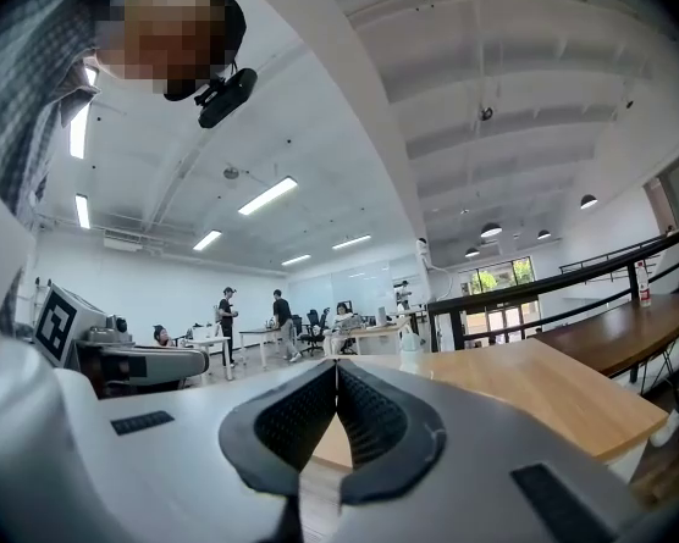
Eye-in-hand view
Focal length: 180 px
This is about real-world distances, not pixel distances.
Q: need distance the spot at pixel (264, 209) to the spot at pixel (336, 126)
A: 2.70 metres
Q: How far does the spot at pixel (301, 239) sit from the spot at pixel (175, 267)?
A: 4.13 metres
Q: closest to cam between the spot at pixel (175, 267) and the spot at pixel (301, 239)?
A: The spot at pixel (175, 267)
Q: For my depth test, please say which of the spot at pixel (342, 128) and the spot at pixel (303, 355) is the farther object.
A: The spot at pixel (303, 355)
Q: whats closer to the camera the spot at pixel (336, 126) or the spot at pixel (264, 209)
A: The spot at pixel (336, 126)
